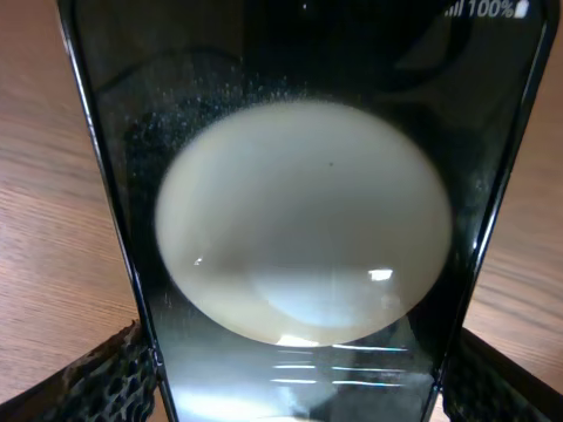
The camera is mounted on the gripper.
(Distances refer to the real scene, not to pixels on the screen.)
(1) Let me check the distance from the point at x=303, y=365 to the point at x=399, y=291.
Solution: It's about 3.2 centimeters.
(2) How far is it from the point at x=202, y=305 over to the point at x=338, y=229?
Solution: Approximately 3.5 centimeters.
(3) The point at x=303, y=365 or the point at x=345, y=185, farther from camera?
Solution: I think the point at x=303, y=365.
